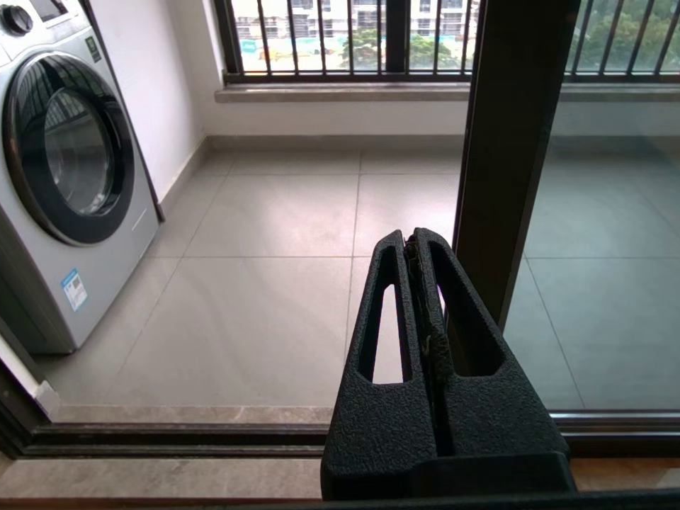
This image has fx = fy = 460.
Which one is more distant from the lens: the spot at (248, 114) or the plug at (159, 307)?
The camera can't see the plug from here.
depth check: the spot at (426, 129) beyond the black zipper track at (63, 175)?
This photo doesn't show any black zipper track.
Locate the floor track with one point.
(170, 433)
